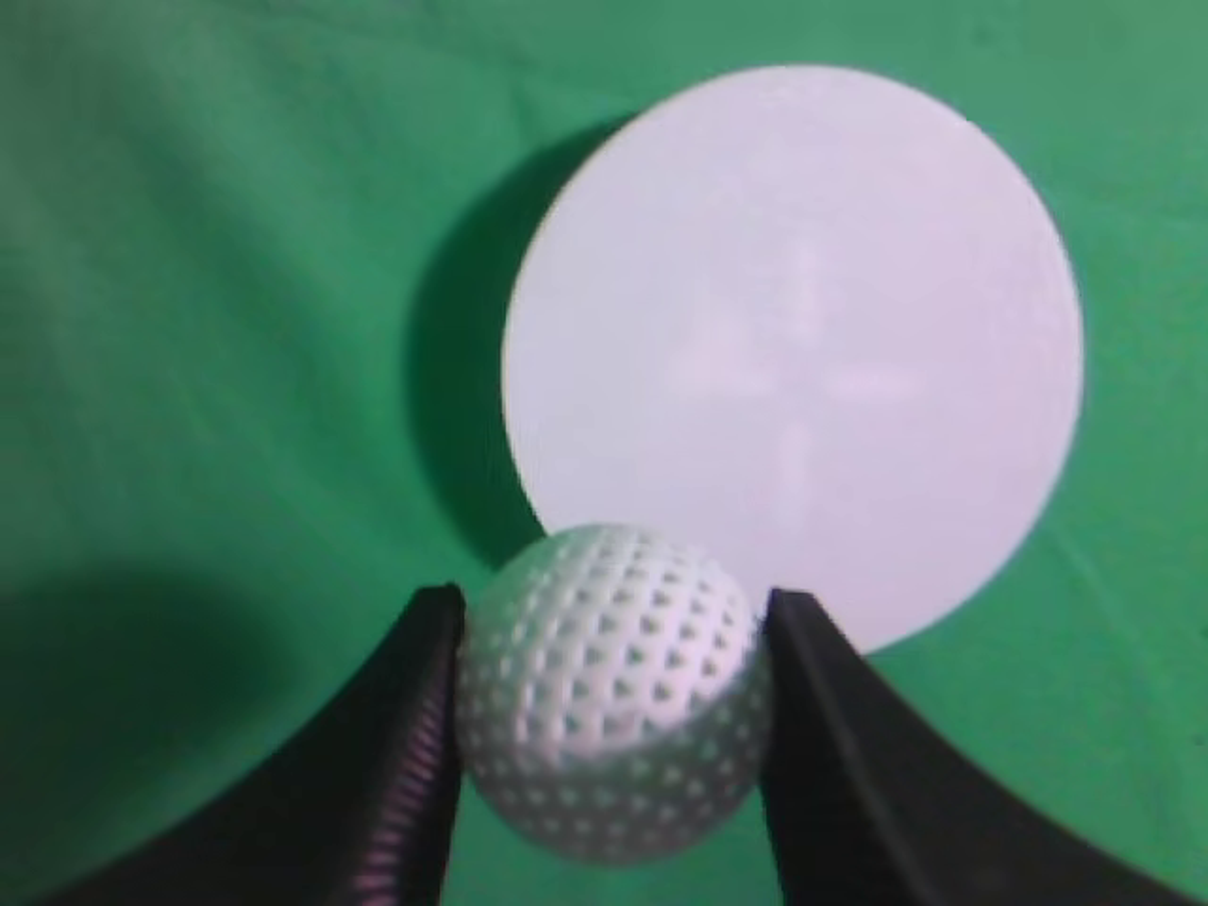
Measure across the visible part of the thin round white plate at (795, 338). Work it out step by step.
Physical span ≈ 11.6 cm
Opposite edges: (536, 236), (1071, 438)
Span in pixels = √((1071 − 536)² + (438 − 236)²) = 572 px
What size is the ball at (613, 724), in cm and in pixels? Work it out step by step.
Physical span ≈ 3.5 cm
Opposite edges: (613, 525), (613, 863)
Span in pixels = 863 − 525 = 338 px
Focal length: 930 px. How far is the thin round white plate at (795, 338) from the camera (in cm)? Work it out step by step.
Depth = focal length × physical span / span in pixels = 930 × 11.6 / 572 = 18.9 cm
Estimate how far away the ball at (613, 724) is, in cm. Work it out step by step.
Depth = focal length × physical span / span in pixels = 930 × 3.5 / 338 = 9.6 cm
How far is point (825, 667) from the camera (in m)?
0.097
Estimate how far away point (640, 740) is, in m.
0.092
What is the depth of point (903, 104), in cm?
17.9
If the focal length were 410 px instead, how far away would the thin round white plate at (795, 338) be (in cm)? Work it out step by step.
Depth = focal length × physical span / span in pixels = 410 × 11.6 / 572 = 8.3 cm
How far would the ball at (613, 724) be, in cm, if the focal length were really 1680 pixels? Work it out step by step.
Depth = focal length × physical span / span in pixels = 1680 × 3.5 / 338 = 17.4 cm
